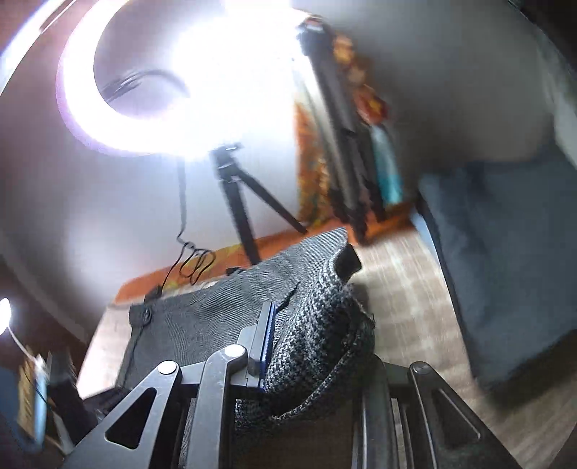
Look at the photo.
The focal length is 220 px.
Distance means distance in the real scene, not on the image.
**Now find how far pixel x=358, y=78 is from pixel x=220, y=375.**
251mm

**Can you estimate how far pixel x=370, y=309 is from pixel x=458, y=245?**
110mm

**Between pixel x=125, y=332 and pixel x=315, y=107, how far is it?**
493mm

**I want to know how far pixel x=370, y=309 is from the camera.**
216mm

